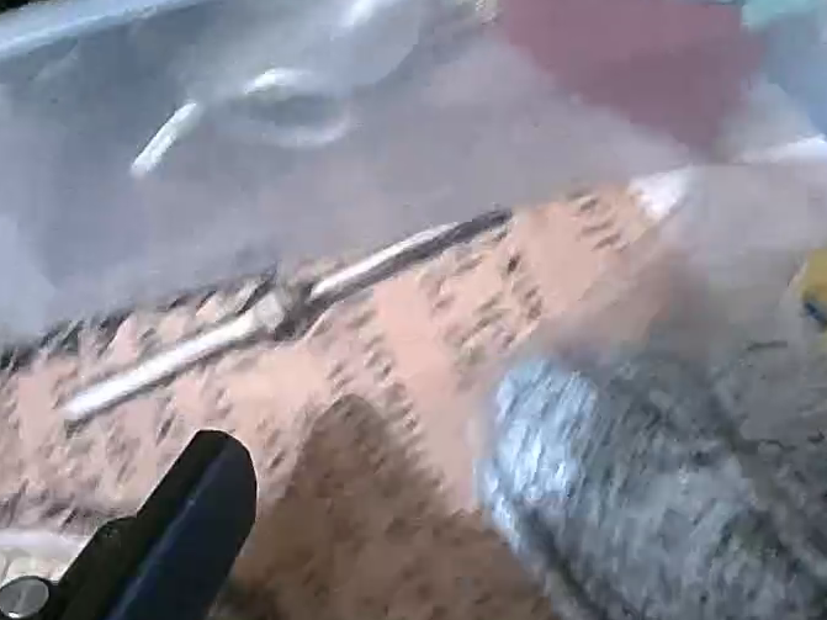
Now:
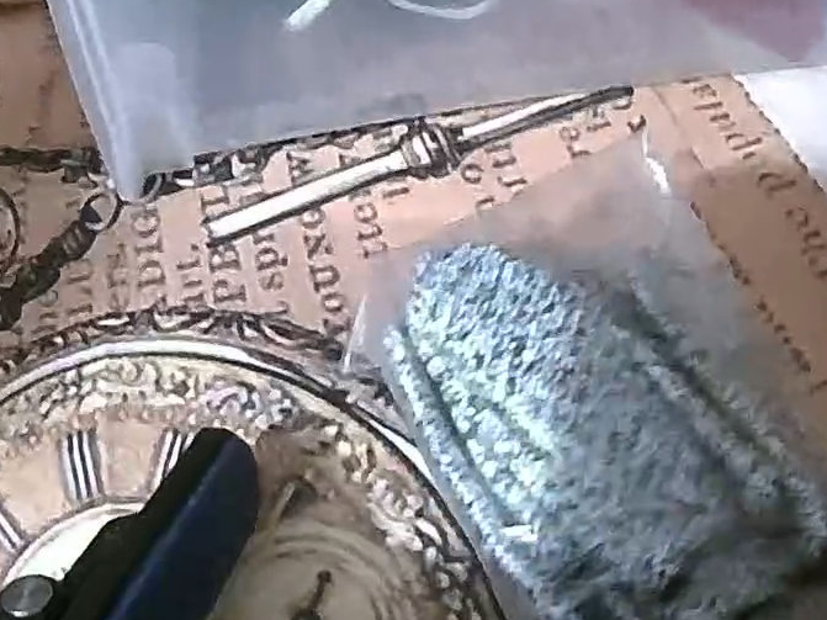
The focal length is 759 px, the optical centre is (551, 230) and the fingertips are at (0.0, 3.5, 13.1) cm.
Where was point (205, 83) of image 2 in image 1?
[51, 245]
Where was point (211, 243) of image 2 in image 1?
[66, 425]
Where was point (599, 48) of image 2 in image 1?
[474, 163]
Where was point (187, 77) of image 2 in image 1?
[31, 242]
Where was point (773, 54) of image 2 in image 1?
[679, 147]
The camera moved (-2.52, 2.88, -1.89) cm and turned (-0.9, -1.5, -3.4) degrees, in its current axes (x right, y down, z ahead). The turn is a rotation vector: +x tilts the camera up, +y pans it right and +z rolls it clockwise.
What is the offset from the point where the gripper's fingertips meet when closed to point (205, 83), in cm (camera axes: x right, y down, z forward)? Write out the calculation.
Same point in image 1: (51, 245)
Lens distortion: too large to triangulate
Depth by eye ≈ 13.9 cm
Right of the camera ≈ -7.0 cm
Down from the camera ≈ -3.0 cm
From the fingertips = (right, down, depth) − fingertips = (-7.0, -3.0, 13.9) − (0.0, 3.5, 13.1) = (-7.0, -6.5, 0.8) cm
Between the fingers? no
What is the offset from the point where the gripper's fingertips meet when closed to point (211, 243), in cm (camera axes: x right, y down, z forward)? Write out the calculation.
Same point in image 1: (66, 425)
Lens distortion: too large to triangulate
Depth by eye ≈ 14.7 cm
Right of the camera ≈ -7.1 cm
Down from the camera ≈ 0.3 cm
From the fingertips = (right, down, depth) − fingertips = (-7.1, 0.3, 14.7) − (0.0, 3.5, 13.1) = (-7.1, -3.2, 1.6) cm
Between the fingers? no
